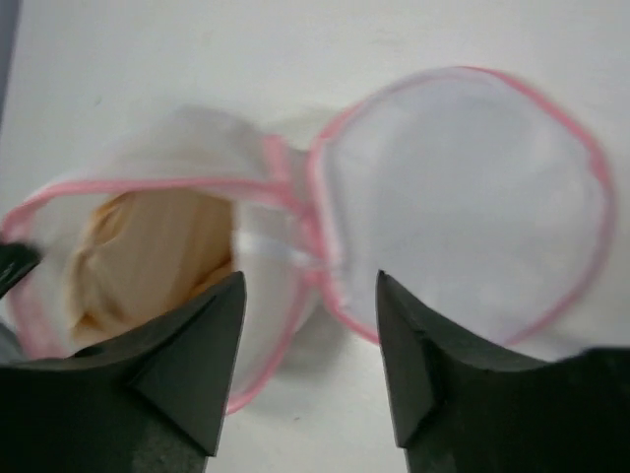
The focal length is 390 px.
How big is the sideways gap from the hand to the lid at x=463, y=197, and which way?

right 9.0 cm

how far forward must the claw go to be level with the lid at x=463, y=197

8.8 cm

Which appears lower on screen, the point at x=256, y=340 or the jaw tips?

the point at x=256, y=340

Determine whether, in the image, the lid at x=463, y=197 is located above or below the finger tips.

above

